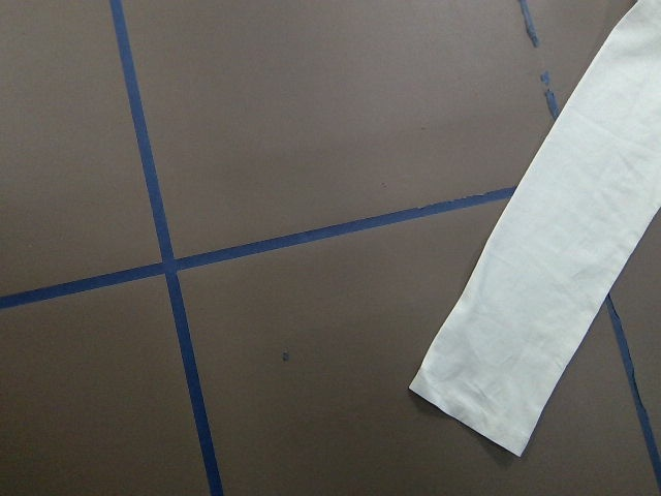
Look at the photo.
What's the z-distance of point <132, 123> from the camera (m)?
0.425 m.
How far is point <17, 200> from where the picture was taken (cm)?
40.1 cm.
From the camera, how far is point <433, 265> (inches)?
17.7 in.
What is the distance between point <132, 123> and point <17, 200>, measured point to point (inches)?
4.5 in.
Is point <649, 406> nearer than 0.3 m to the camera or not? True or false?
False.
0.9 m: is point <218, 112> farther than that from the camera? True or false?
False.
